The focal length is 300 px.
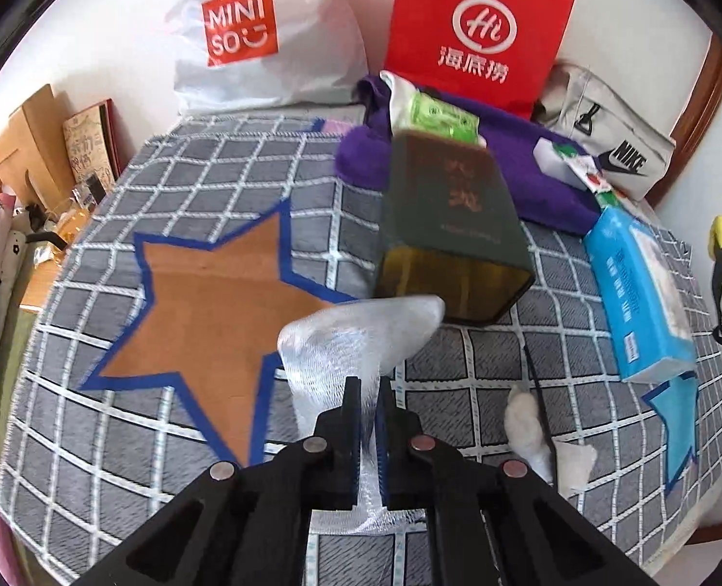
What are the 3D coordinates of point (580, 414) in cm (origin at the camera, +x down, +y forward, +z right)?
(8.1, 15.1, 15.2)

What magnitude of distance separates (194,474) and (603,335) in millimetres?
306

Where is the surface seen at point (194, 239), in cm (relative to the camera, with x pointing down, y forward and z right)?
(-4.0, 18.6, -11.9)

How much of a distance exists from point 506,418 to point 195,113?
455 millimetres

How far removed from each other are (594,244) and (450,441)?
9.59 inches

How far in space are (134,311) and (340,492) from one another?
0.569ft

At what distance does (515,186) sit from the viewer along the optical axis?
0.221 m

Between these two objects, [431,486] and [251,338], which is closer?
[431,486]

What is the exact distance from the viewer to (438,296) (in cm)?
15.7

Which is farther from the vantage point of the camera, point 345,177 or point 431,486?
point 345,177

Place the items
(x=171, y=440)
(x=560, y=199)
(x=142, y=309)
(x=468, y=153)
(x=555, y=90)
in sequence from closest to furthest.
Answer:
1. (x=171, y=440)
2. (x=142, y=309)
3. (x=468, y=153)
4. (x=560, y=199)
5. (x=555, y=90)

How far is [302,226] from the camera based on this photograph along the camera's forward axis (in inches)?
7.96

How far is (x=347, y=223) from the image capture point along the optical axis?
20.6 cm

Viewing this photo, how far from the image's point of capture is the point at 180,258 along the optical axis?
17.7cm

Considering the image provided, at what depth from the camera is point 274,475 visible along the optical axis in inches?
2.36

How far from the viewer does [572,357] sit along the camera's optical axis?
175 millimetres

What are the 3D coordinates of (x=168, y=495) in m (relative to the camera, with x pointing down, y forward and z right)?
(0.102, 0.102, -0.100)

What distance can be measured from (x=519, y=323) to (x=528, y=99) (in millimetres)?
355

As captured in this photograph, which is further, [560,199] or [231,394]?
[560,199]

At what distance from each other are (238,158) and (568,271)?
321 mm

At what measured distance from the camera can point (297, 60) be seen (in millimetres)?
246

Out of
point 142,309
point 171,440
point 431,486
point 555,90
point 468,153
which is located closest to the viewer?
point 431,486

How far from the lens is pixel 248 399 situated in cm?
13.8
